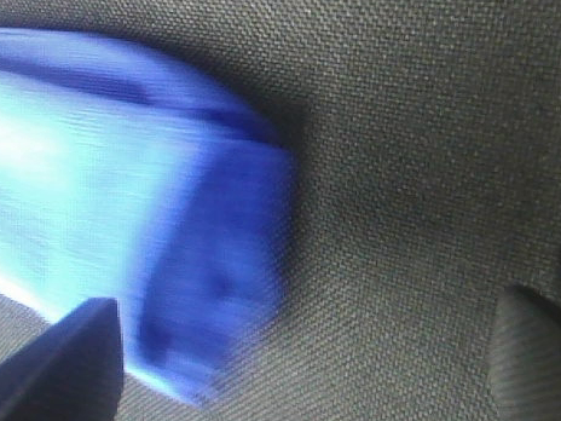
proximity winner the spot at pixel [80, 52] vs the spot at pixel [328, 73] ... The spot at pixel [328, 73].
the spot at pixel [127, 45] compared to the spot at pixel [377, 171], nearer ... The spot at pixel [377, 171].
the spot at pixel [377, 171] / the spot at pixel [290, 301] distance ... 0.050 m.
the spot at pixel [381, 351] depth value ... 0.164 m.
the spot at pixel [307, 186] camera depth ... 0.161 m.
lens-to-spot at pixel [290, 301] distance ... 0.176 m.
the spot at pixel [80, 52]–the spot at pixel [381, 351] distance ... 0.123 m.
